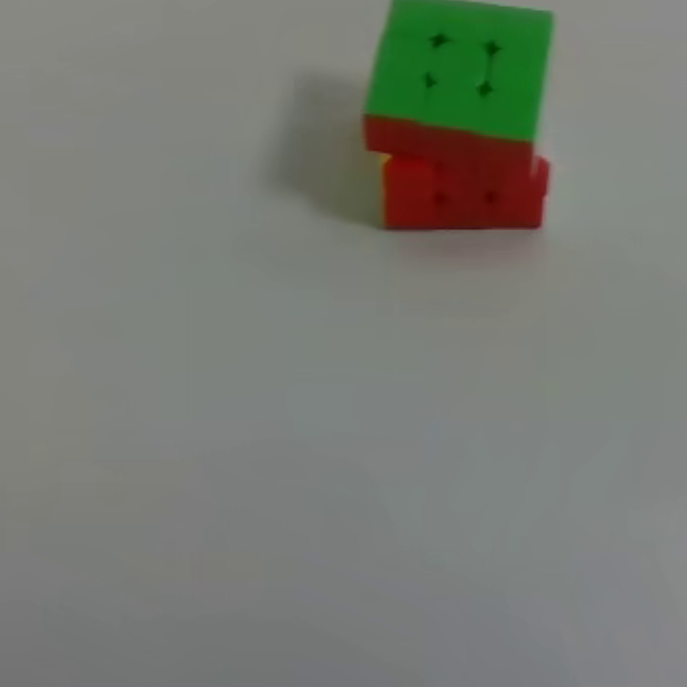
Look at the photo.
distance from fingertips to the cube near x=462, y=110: 11 in
